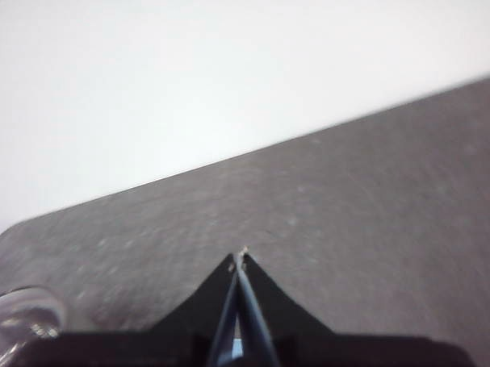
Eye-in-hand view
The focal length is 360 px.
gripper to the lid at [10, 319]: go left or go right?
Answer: Left
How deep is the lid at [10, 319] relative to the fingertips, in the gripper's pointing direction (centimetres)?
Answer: 24.0 centimetres
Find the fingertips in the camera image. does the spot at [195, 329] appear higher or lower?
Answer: Lower
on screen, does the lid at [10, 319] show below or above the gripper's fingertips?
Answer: Below
